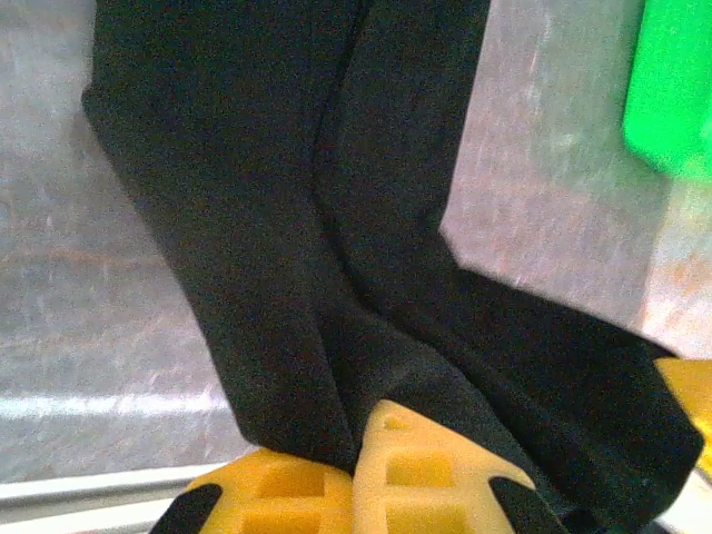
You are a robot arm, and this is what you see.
sensor-to-point at (340, 455) distance (inches) = 2.8
the point at (330, 147) depth value (inches) = 11.0
closer to camera (the point at (128, 394) vs the point at (681, 85)) = point at (128, 394)
true distance the point at (681, 85) to the point at (340, 455) (inches) = 22.0
the point at (340, 95) observed depth (inches) = 11.0
which farther the point at (676, 128) or the point at (368, 188) = point at (676, 128)
